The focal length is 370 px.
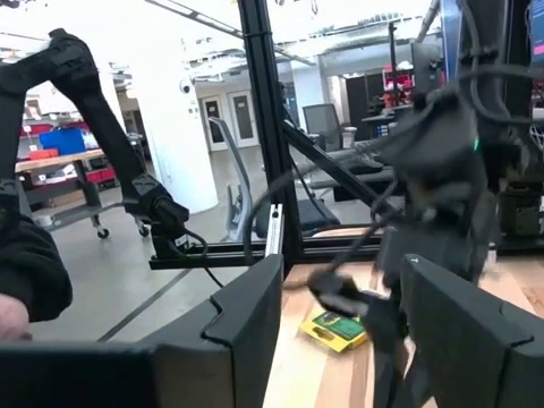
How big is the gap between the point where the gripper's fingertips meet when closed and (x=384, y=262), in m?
0.135

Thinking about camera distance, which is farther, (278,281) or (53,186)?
(53,186)

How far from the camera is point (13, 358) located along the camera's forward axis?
3.7 centimetres

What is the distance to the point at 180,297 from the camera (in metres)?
2.559

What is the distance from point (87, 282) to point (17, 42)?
11.638 ft

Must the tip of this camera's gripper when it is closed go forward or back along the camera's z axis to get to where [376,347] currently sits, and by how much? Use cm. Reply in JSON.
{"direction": "forward", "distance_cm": 14.3}

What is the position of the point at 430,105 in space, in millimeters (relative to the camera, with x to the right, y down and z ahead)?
(112, -69, 250)

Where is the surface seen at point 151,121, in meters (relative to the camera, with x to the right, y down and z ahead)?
(-1.251, -0.861, 3.989)

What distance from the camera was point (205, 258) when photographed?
0.688m

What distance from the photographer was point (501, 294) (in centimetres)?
42.4

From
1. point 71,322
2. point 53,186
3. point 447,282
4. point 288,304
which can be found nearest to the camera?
point 447,282

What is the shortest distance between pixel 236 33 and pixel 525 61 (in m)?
4.845

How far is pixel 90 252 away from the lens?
12.818 ft

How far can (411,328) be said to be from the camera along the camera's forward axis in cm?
9.3

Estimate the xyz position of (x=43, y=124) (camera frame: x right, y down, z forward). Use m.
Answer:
(-2.973, -1.048, 5.101)

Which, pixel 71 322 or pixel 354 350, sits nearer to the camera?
pixel 354 350

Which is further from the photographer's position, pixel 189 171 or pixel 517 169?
pixel 189 171

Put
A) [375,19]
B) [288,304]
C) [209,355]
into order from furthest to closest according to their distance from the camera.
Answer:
[375,19] > [288,304] > [209,355]

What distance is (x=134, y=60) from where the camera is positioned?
12.758 ft

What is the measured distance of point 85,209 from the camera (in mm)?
3819

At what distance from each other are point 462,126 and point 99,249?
13.643 ft

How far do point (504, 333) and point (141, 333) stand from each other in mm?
2372

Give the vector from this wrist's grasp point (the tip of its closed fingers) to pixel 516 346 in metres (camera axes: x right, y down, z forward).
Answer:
(0.017, 0.003, -0.054)

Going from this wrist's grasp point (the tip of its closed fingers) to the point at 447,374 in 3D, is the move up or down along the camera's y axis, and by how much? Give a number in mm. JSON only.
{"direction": "down", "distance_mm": 18}

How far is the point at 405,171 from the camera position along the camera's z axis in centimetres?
23.7

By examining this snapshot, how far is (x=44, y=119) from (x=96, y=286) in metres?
3.134

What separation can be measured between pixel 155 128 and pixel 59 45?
350.6 cm
